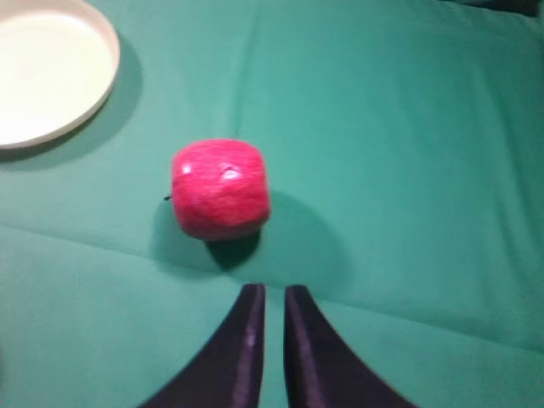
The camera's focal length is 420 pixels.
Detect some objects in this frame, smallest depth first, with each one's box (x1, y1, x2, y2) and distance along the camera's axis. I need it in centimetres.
1. red apple: [172, 139, 270, 241], 27.7 cm
2. white plate: [0, 0, 120, 149], 41.6 cm

